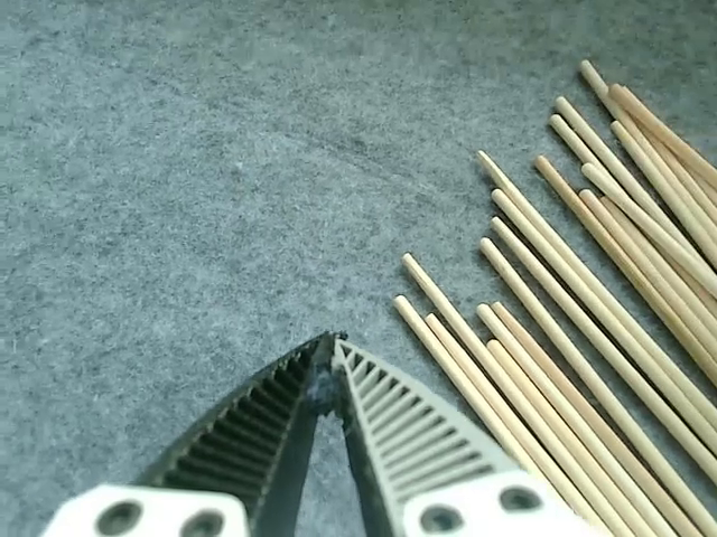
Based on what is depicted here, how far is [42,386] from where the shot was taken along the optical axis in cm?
19.6

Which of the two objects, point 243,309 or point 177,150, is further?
point 177,150

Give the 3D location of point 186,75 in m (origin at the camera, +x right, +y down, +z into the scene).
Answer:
(-0.092, -0.104, 0.270)

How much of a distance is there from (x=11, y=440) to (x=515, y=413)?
0.617 ft

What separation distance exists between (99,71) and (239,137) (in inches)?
3.61

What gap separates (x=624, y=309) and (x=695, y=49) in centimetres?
16.1

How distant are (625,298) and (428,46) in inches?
6.46

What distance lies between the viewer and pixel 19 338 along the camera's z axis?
0.673ft

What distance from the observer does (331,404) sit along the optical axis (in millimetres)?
115

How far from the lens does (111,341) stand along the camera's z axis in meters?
0.204

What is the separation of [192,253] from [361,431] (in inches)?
5.92

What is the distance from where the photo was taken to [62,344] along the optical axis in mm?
204

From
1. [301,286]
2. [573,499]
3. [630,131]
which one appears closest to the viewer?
[573,499]

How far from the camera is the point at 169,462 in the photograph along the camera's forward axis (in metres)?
0.083

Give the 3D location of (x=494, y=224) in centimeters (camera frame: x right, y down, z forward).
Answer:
(5.9, -2.1, 22.1)

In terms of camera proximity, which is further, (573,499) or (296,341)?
(296,341)

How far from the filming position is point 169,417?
0.626ft

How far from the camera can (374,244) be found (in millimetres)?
223

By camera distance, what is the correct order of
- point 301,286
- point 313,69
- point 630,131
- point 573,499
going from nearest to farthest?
point 573,499, point 301,286, point 630,131, point 313,69

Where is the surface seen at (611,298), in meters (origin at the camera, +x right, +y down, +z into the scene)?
(0.101, 0.011, 0.203)

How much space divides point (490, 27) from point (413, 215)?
12.8 centimetres

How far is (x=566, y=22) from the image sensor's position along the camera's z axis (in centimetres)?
27.7

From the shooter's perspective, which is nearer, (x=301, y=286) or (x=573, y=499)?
(x=573, y=499)
